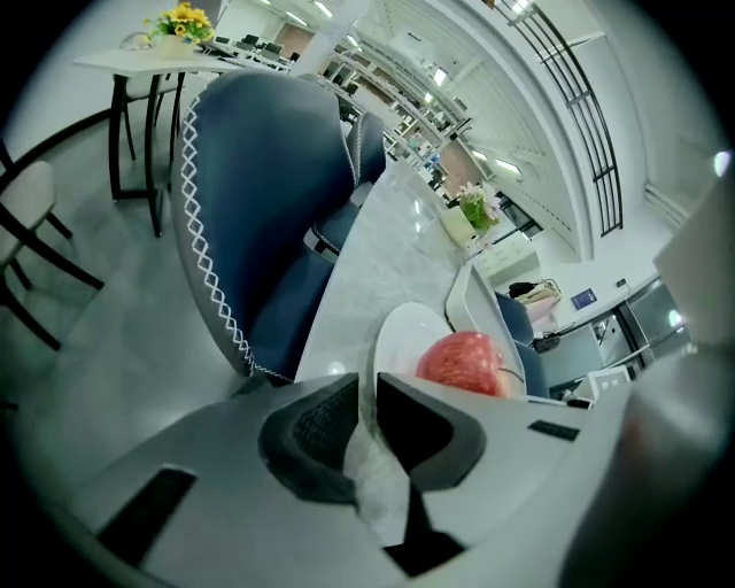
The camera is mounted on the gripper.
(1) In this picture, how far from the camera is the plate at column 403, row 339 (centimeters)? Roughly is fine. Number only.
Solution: 14
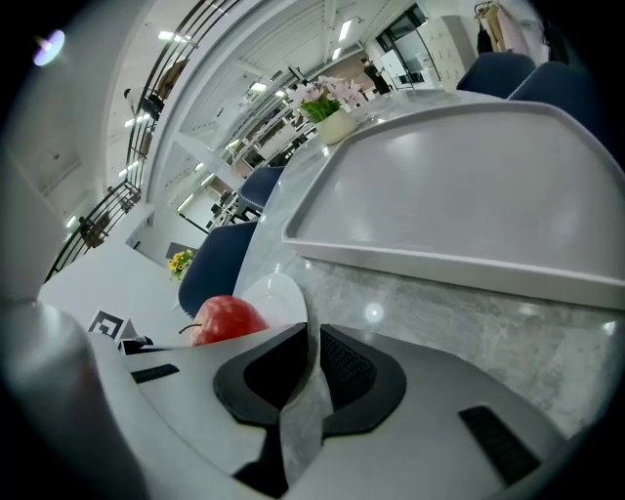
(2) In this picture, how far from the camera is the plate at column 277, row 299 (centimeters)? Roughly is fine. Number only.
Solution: 15
